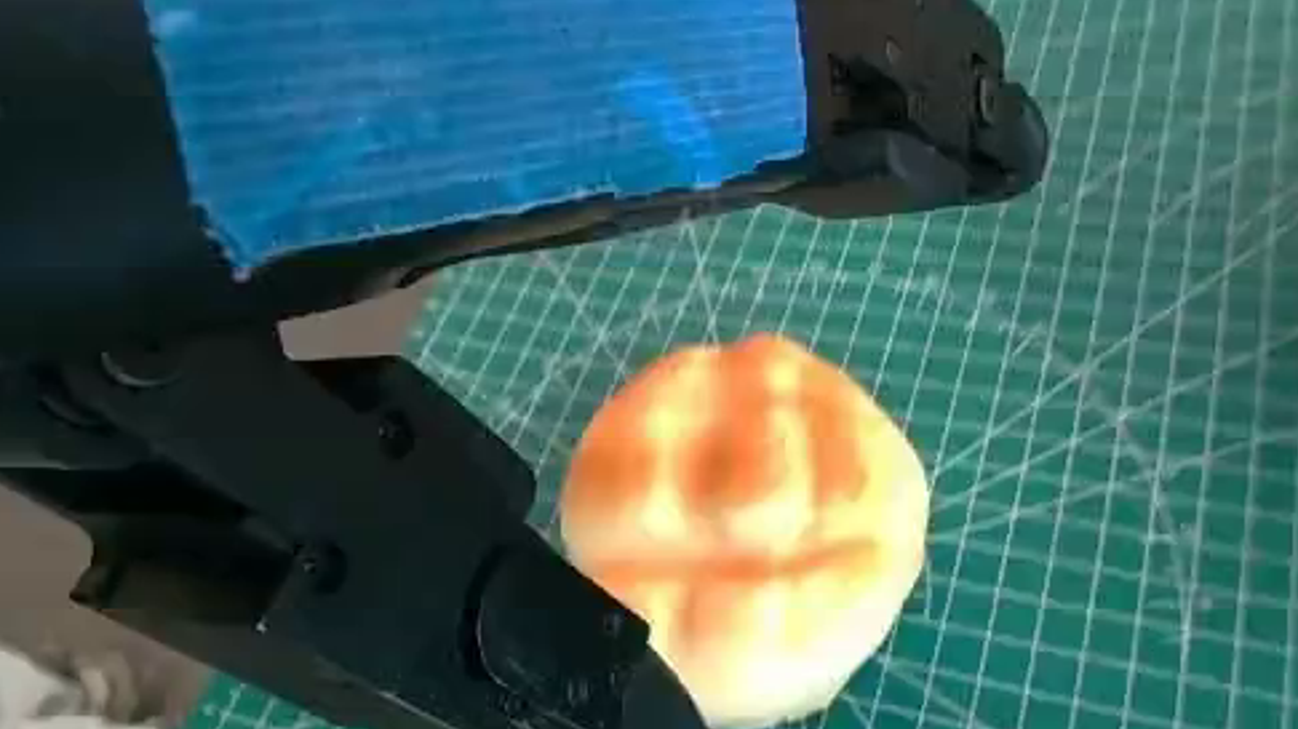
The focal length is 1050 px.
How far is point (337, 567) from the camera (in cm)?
8.0
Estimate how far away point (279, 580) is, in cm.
7.5
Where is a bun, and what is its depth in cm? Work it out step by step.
Location: (743, 524)
Edges: (634, 375), (868, 655)
Size in pixels = sqrt((868 - 634)^2 + (655 - 375)^2) = 365 px
Actual size: about 7.4 cm
Depth = focal length * actual size / size in pixels = 1050 * 7.4 / 365 = 21.3 cm
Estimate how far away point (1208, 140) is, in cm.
28.1
